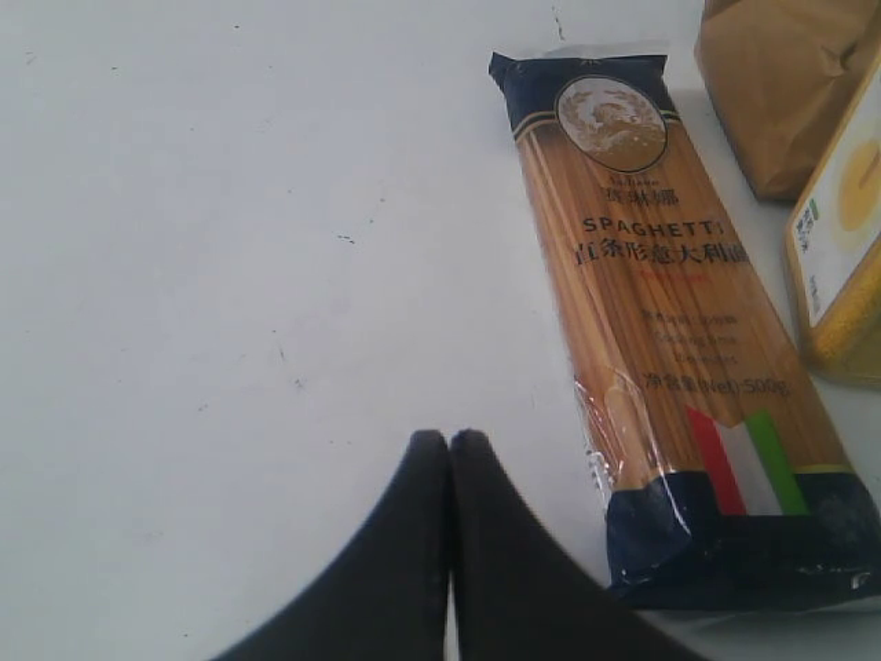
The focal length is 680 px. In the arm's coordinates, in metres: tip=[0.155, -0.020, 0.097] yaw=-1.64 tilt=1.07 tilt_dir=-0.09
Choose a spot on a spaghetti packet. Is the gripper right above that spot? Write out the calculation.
Spaghetti packet: pixel (741, 510)
Spot straight below the gripper: (429, 651)
Offset right in the picture ≈ 0.070 m
Offset up in the picture ≈ 0.013 m
Picture right, in the arm's axes = (cos(yaw), sin(yaw)) = (cos(-1.64), sin(-1.64)) = (-0.069, -0.998)
Picture up, in the arm's axes = (-sin(yaw), cos(yaw)) = (0.998, -0.069)
Move = offset right × picture right + offset up × picture up = 0.070 × (-0.069, -0.998) + 0.013 × (0.998, -0.069) = (0.008, -0.071) m
New position = tip + move = (0.155, -0.020) + (0.008, -0.071) = (0.163, -0.091) m
Distance to move = √(0.008² + (-0.071)²) = 0.071 m
Lined up (within 0.02 m)? 0.071 ≥ 0.02, so no
